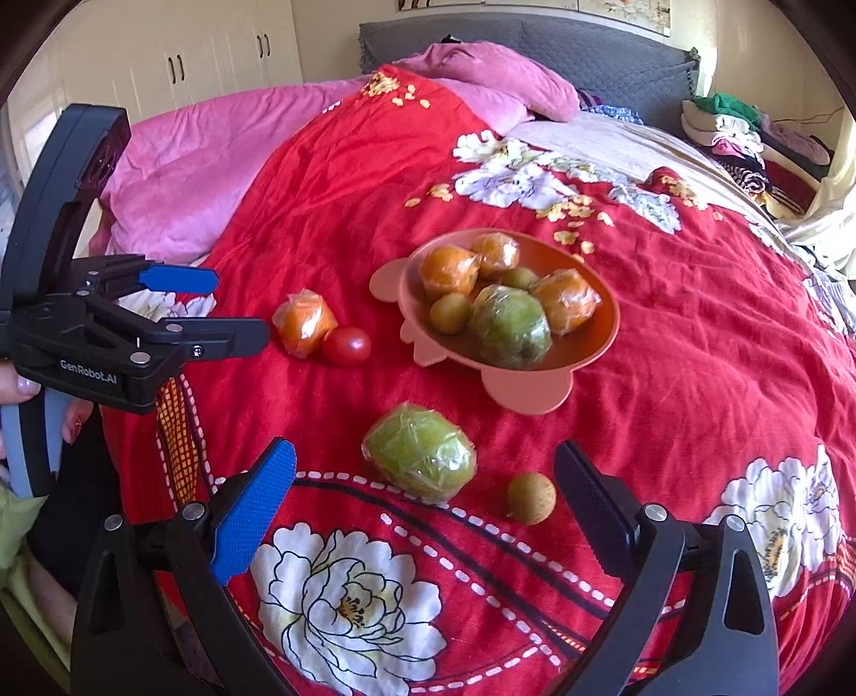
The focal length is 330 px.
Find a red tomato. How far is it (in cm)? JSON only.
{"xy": [346, 346], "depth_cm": 19.3}
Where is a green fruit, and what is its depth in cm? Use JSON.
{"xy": [509, 325], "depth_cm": 16.9}
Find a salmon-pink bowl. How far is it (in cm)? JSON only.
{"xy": [530, 392], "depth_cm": 15.7}
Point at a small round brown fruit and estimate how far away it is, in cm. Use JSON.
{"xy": [530, 491], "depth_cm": 12.9}
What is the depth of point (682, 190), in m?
0.326
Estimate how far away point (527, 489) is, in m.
0.130
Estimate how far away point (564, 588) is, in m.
0.105
